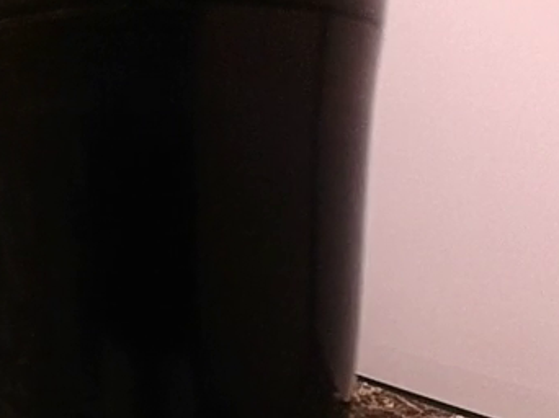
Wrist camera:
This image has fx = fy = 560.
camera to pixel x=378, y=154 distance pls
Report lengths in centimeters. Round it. 59 cm
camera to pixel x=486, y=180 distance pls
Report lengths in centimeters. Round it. 52 cm
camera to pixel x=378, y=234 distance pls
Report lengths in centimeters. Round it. 62 cm
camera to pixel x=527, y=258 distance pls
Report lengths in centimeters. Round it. 51 cm
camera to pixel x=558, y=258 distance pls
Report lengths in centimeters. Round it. 49 cm
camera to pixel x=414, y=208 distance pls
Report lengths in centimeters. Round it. 58 cm
